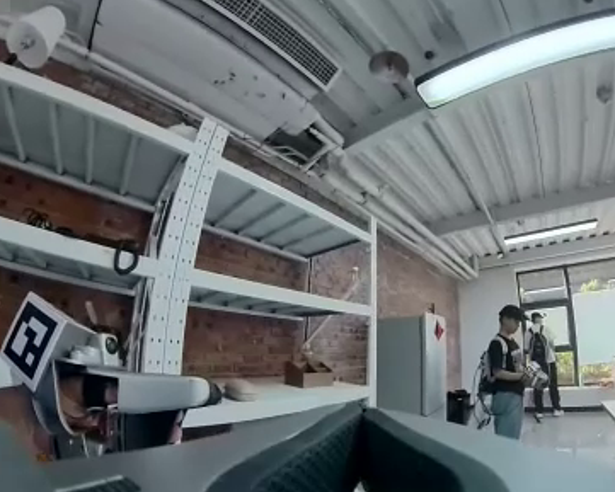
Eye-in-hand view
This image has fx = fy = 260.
| camera depth of the surface at <222, 198> | 46.5 inches |
| sensor-to-surface at <457, 77> distance | 40.2 inches |
| depth to the surface at <205, 135> | 35.4 inches |
| dist the surface at <585, 232> to the surface at <210, 92> | 196.3 inches |
| depth to the surface at <585, 232> | 101.8 inches |
| sensor-to-surface at <229, 188> distance | 43.0 inches |
